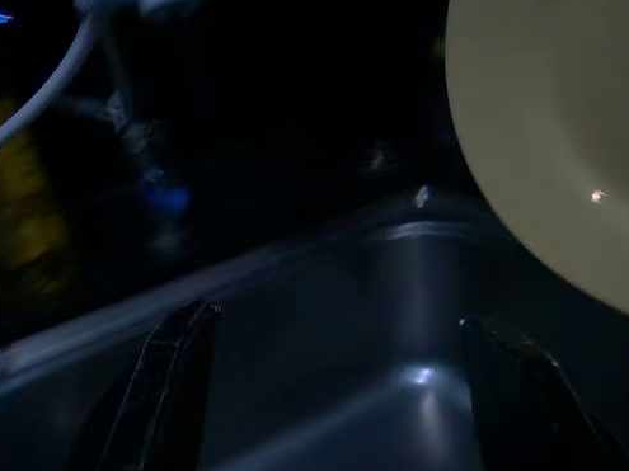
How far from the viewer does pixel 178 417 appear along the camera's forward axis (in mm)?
72

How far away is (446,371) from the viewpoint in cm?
51.3

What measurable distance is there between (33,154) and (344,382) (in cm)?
34.6

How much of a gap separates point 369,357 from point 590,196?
1.108ft

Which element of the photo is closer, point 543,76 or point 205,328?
point 205,328

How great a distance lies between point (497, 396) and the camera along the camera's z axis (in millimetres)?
88

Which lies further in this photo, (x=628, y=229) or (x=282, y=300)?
(x=282, y=300)

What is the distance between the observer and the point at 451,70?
0.212 meters

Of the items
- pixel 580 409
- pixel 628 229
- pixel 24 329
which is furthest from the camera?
pixel 24 329

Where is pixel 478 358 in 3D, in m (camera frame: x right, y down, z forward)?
(0.032, 0.024, 0.099)

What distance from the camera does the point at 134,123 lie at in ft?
1.380

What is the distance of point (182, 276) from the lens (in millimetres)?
427

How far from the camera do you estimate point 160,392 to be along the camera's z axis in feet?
0.236

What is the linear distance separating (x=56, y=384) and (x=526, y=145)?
353 mm

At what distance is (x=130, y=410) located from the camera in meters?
0.070

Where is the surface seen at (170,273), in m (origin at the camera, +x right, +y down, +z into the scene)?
(-0.122, 0.032, 0.431)

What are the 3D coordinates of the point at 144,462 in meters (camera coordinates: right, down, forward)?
(-0.021, 0.029, 0.062)

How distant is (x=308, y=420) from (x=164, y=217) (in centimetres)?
23.8

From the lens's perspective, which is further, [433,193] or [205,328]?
[433,193]

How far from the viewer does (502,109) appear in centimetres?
21.3

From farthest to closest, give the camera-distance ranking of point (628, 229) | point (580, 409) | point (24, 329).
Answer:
point (24, 329) > point (628, 229) > point (580, 409)

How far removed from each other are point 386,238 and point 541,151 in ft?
0.877

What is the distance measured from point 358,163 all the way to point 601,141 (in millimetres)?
367
